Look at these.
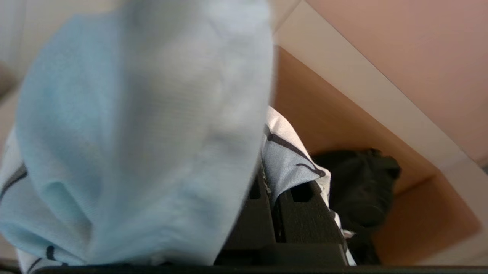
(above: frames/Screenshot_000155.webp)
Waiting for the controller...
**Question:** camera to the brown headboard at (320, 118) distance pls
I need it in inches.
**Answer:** ~30.3 inches

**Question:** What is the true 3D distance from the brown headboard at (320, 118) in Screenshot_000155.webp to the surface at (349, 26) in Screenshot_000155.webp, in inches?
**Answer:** ~10.8 inches

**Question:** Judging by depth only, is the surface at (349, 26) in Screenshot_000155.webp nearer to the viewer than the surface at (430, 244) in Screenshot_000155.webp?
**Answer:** Yes

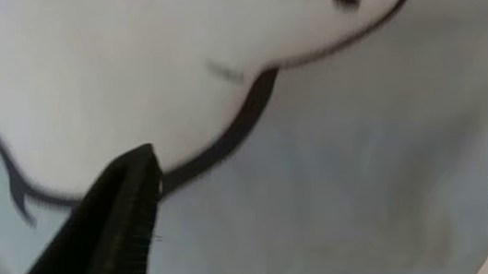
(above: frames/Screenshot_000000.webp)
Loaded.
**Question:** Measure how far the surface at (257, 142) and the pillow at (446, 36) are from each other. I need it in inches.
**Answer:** ~3.6 inches

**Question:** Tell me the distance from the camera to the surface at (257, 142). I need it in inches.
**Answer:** ~10.1 inches

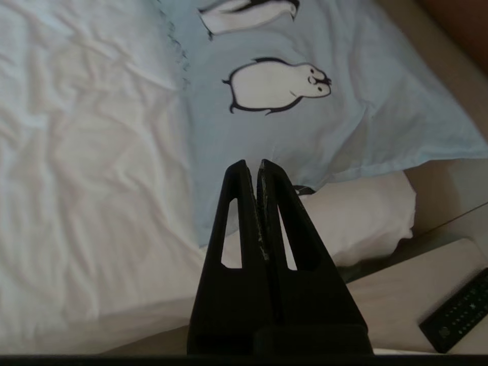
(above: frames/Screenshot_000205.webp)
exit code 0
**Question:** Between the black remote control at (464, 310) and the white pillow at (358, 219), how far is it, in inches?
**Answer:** ~8.2 inches

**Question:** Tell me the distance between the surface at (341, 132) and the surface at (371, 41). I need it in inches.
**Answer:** ~5.0 inches

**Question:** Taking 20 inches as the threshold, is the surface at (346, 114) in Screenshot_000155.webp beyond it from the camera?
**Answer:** Yes

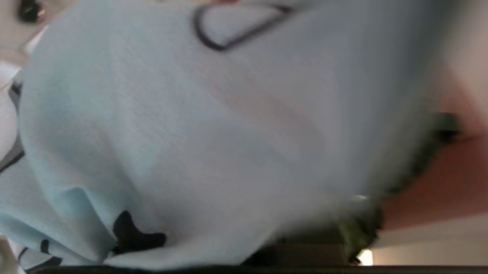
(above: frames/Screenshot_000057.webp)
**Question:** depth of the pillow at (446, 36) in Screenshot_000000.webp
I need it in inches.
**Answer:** ~9.9 inches

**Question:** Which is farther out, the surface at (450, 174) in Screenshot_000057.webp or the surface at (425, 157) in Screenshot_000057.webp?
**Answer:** The surface at (450, 174) in Screenshot_000057.webp

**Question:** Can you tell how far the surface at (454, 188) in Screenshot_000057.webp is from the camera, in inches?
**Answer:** ~32.5 inches

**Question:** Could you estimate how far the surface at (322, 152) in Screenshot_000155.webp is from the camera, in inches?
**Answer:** ~33.7 inches

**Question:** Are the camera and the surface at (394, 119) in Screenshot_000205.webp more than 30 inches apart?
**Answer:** No

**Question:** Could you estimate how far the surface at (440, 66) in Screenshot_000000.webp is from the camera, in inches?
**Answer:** ~9.9 inches

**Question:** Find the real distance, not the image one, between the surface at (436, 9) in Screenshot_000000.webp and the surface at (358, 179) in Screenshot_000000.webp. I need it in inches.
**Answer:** ~3.1 inches

